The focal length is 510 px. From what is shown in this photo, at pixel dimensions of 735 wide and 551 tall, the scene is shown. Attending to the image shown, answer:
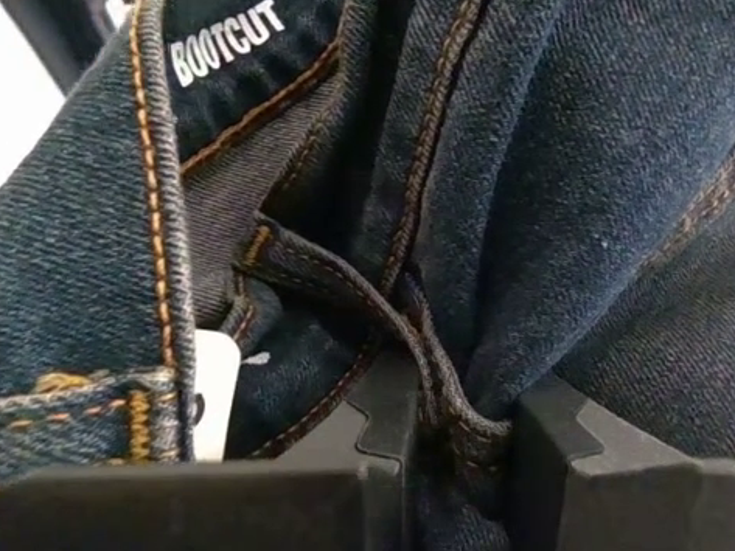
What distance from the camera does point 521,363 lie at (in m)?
0.076

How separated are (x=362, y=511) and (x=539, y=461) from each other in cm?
4.0

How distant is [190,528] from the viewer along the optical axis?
3.5cm

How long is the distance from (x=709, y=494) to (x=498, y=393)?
43mm

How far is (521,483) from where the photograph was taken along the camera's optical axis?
7.4 centimetres

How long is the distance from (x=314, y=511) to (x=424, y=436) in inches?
2.08

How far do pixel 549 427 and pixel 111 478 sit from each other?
51mm

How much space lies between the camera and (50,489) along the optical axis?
1.37 inches

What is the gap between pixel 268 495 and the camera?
34mm

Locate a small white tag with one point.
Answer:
(215,396)

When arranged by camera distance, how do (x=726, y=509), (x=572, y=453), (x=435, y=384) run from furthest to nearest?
(x=435, y=384) → (x=572, y=453) → (x=726, y=509)

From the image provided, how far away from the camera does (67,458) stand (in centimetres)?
7.6

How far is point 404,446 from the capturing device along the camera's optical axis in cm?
6.2

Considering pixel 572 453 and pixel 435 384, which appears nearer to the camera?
pixel 572 453

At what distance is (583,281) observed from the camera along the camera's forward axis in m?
0.074

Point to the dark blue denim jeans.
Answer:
(577, 228)

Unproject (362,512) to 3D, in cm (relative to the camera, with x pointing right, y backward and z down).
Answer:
(0.0, -3.4, 1.6)

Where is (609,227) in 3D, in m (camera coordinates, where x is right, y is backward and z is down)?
(0.036, -0.072, -0.007)
